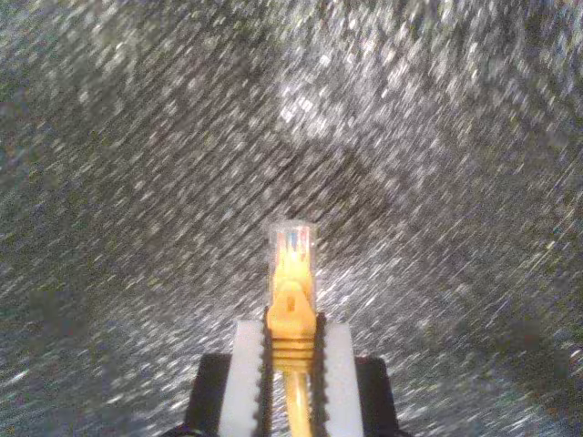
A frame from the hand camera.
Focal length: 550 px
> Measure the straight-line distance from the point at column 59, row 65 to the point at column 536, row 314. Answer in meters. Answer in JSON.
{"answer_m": 0.234}
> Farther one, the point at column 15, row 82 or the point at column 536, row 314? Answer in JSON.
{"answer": "point at column 536, row 314"}
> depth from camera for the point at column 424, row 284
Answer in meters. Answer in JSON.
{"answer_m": 0.253}
